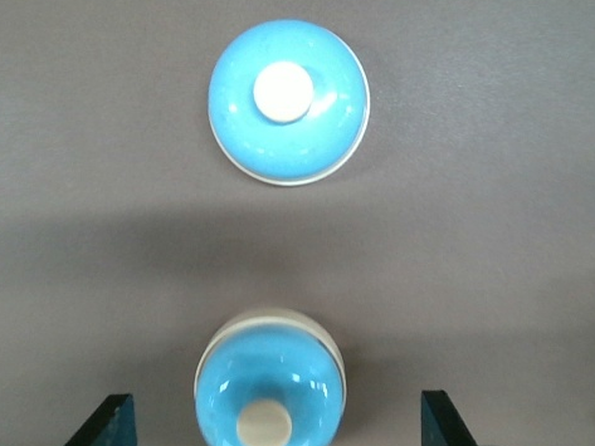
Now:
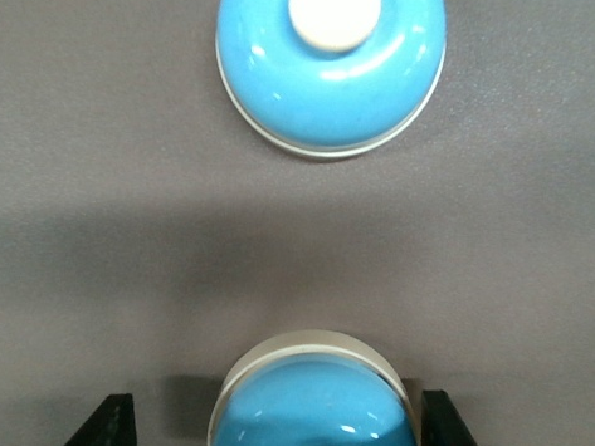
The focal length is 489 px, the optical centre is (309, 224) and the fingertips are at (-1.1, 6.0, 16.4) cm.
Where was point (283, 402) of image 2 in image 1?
[247, 355]
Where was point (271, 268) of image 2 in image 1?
[244, 262]
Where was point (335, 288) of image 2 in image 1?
[291, 277]
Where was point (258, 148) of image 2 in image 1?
[238, 175]
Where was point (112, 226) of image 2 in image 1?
[129, 229]
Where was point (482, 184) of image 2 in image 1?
[399, 206]
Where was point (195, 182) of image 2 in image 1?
[191, 198]
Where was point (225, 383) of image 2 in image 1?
[208, 344]
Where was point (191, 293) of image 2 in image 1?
[185, 280]
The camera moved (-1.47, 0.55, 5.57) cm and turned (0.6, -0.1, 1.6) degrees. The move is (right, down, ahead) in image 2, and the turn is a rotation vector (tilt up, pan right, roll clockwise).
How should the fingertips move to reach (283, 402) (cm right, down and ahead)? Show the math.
Same point in image 1: (247, 355)
Lens distortion: small
Without the rotation = (247, 355) rotated by (-0.6, 0.1, -1.6) degrees = (251, 362)
Disparity in y = 362 - 402 = -40 px
Pixels from centre = 362 - 224 = 138 px
Depth = (focal length × move down - pixels from centre × move ahead) / disparity = (489 × 0.55 - 138 × 5.57) / (-40) = (268.95 - 768.66) / (-40) = -499.71 / (-40) = 12.5 cm
Right of the camera = (x - centre x) × depth / focal length = (283 - 309) × 12.5 / 489 = -0.7 cm
Down from the camera = (y - centre y) × depth / focal length = (402 - 224) × 12.5 / 489 = 4.6 cm
Offset = (right, down, depth) - fingertips = (-0.7, 4.6, 12.5) - (-1.1, 6.0, 16.4) = (0.4, -1.4, -3.9) cm
Between the fingers? no
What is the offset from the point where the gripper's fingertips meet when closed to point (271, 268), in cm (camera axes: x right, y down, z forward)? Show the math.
Same point in image 1: (244, 262)
Lens distortion: small
Without the rotation = (244, 262) rotated by (-0.6, 0.1, -1.6) degrees = (246, 269)
Disparity in x = 246 - 271 = -25 px
Pixels from centre = 246 - 309 = -63 px
Depth = (focal length × move right - pixels from centre × move ahead) / disparity = (489 × (-1.47) - (-63) × 5.57) / (-25) = (-718.83 - (-350.91)) / (-25) = -367.92 / (-25) = 14.7 cm
Right of the camera = (x - centre x) × depth / focal length = (271 - 309) × 14.7 / 489 = -1.1 cm
Down from the camera = (y - centre y) × depth / focal length = (268 - 224) × 14.7 / 489 = 1.3 cm
Offset = (right, down, depth) - fingertips = (-1.1, 1.3, 14.7) - (-1.1, 6.0, 16.4) = (0.0, -4.7, -1.7) cm
Between the fingers? no
